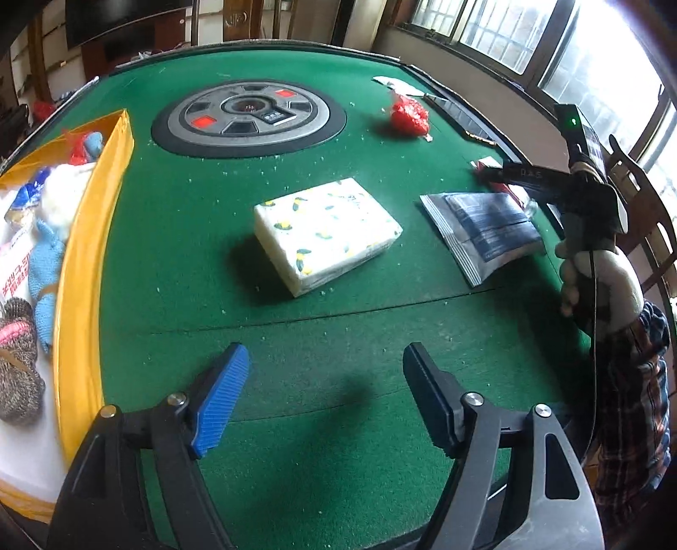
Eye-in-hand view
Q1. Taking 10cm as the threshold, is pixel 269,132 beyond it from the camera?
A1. yes

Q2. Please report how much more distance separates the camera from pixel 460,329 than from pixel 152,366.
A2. About 4.5cm further away.

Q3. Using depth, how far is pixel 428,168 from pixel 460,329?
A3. I'd say 17.2cm.

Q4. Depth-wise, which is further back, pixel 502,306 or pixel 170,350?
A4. It would be pixel 502,306.

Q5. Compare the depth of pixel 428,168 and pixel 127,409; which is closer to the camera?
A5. It's pixel 127,409.

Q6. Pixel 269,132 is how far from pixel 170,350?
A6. Looks like 20.7cm.

